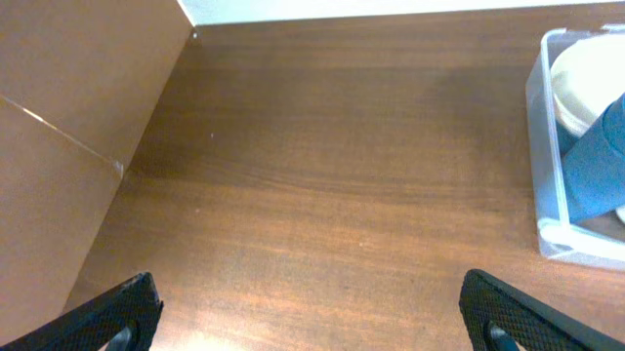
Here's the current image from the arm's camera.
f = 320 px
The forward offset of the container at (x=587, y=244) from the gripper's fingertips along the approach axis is 18.8 centimetres.
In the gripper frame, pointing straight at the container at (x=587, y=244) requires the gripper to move down.
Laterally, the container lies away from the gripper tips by 28.1 centimetres to the right.
